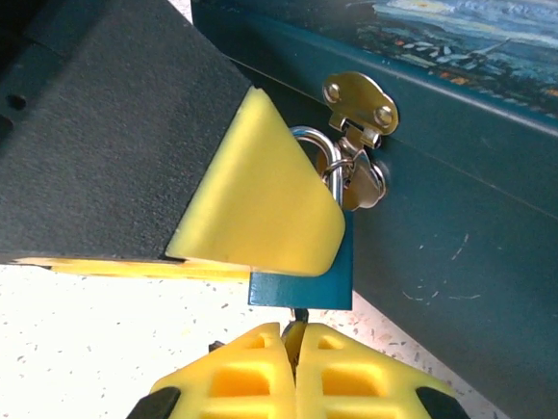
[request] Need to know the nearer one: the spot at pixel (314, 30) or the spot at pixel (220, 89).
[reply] spot at pixel (220, 89)
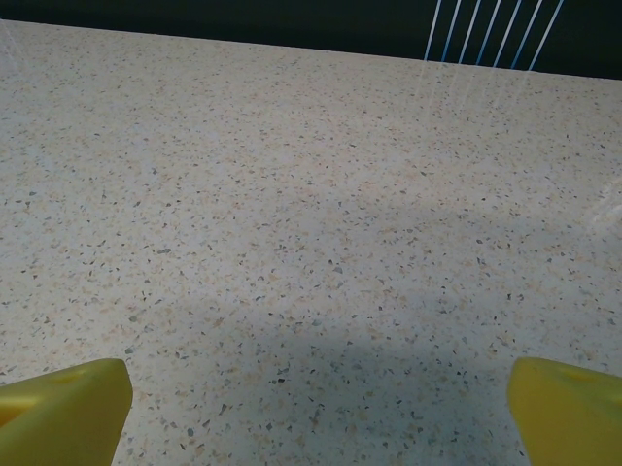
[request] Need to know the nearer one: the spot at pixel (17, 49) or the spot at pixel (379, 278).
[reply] spot at pixel (379, 278)
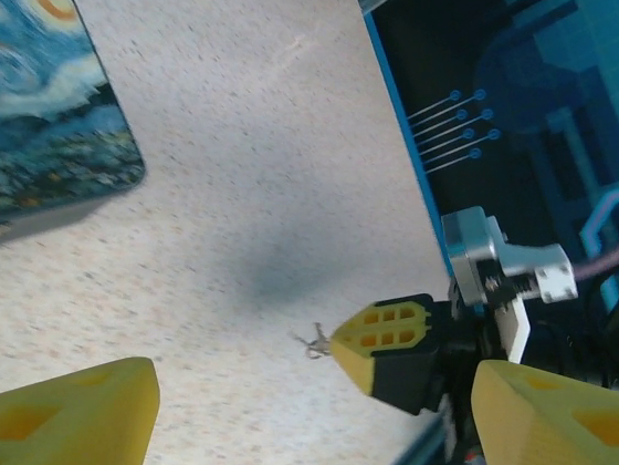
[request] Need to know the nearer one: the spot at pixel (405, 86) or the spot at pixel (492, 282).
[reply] spot at pixel (492, 282)
